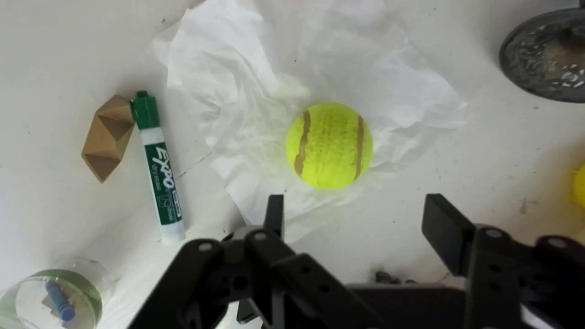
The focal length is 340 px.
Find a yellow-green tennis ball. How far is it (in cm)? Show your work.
Location: (330, 145)
Edge pixels: (296, 173), (361, 118)
Size in pixels = √((361 − 296)² + (173 − 118)²) = 85 px
Physical size ≈ 5.8 cm
Depth = focal length × physical size / size in pixels = 340 × 5.8 / 85 = 23.2 cm
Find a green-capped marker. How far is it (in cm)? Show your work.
Location: (145, 110)
Edge pixels: (140, 91), (175, 241)
Size in pixels = √((175 − 140)² + (241 − 91)²) = 154 px
Physical size ≈ 11.6 cm
Depth = focal length × physical size / size in pixels = 340 × 11.6 / 154 = 25.6 cm
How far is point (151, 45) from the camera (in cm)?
24.8
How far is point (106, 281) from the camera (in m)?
0.269
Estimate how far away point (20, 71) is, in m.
0.248
